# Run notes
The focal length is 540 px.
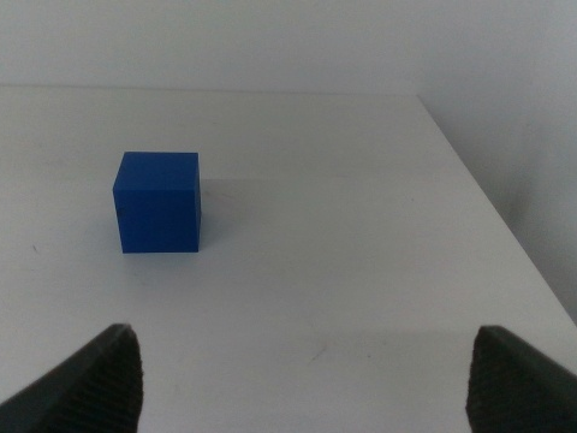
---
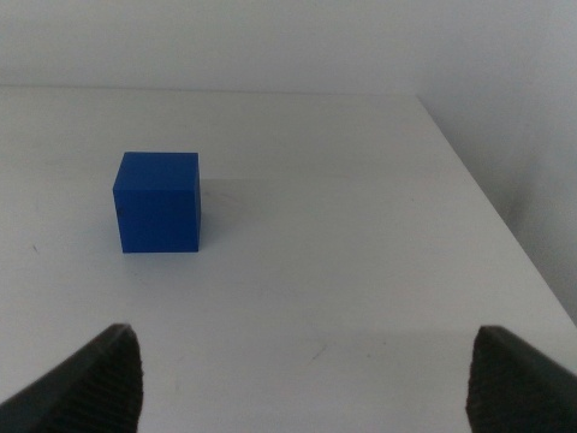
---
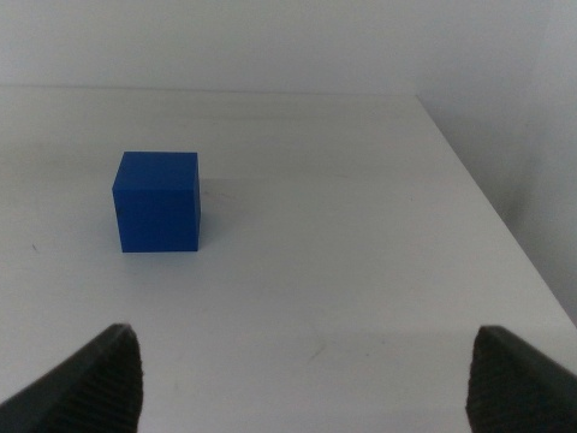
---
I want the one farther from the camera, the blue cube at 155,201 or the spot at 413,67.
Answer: The spot at 413,67
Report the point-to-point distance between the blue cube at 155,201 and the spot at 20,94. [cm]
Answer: About 33.8 centimeters
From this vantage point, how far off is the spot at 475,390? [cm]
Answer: About 11.6 centimeters
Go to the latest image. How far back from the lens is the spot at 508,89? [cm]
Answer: About 66.8 centimeters
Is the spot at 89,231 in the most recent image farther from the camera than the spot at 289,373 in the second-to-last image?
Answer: Yes
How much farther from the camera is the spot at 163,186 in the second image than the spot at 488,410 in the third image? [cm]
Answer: 24.4 centimeters
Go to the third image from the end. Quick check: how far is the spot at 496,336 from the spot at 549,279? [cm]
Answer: About 58.8 centimeters
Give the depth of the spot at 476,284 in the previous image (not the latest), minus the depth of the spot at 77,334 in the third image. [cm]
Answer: 5.8 centimeters
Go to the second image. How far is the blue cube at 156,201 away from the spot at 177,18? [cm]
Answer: About 31.1 centimeters
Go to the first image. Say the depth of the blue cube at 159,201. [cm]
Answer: About 35.5 centimeters
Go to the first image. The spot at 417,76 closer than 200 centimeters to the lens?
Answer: Yes
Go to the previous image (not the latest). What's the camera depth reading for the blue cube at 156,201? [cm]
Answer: About 35.5 centimeters
